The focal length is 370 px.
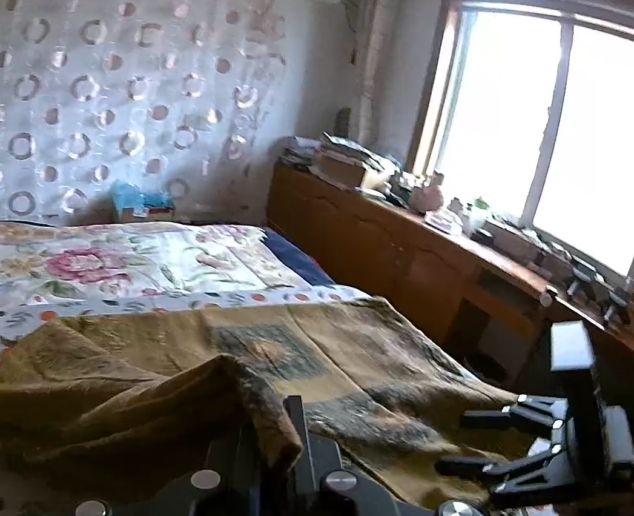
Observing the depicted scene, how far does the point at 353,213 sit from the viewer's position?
76.06 inches

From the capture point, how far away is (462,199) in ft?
5.943

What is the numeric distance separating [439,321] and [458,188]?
0.794m

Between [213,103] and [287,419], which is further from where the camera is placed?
[213,103]

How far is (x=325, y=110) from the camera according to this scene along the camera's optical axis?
245.8 cm

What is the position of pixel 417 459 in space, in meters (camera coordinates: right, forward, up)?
(0.088, 0.274, -0.163)

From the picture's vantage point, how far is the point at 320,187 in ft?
6.889

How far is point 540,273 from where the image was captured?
153.5 centimetres

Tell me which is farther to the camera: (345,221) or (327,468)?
(345,221)

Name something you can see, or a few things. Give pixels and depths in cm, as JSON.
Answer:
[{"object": "bed", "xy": [139, 267], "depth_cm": 107.1}]

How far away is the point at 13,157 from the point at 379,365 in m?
1.976

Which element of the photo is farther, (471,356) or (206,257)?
(471,356)

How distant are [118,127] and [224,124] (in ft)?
2.013

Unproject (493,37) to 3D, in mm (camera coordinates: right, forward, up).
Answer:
(1040, 1733, 1306)

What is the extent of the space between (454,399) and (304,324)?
0.202 metres

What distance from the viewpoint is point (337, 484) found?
6.9 centimetres

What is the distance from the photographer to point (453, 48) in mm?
1893

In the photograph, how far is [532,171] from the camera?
1.696 m
